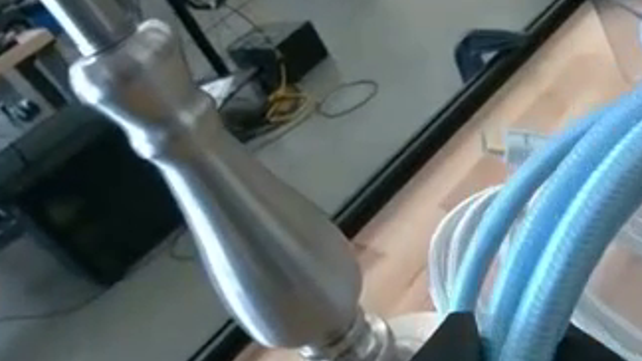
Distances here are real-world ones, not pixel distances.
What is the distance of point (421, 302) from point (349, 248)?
162mm

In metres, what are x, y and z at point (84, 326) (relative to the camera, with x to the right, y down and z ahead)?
(-0.843, 0.537, 2.511)

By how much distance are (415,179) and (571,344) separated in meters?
0.47

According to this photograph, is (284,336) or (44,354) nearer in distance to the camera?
(284,336)

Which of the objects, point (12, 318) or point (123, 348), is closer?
point (123, 348)

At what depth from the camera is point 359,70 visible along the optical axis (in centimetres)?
326.2

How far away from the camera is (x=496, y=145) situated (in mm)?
537

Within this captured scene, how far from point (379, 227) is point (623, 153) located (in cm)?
44.6

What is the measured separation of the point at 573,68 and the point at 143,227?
2.36 meters

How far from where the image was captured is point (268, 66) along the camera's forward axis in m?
3.49

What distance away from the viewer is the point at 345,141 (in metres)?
2.71

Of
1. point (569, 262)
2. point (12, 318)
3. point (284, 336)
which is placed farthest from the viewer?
point (12, 318)

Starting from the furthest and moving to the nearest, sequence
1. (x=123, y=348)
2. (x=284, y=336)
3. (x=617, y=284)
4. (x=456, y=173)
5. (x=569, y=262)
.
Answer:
(x=123, y=348) > (x=456, y=173) > (x=617, y=284) > (x=284, y=336) > (x=569, y=262)

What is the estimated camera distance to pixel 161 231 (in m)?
2.77

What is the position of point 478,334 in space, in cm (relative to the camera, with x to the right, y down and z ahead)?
(2.4, 2.3, 9.3)

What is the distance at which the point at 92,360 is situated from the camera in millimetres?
2311

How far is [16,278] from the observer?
315.5cm

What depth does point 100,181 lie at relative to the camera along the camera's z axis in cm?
263.7

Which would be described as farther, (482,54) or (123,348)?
(123,348)

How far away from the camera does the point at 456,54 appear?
2.184 feet

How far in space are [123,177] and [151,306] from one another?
555mm

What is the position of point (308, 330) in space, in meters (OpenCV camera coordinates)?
(-0.005, 0.063, 0.274)

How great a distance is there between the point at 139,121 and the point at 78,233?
2.53 metres
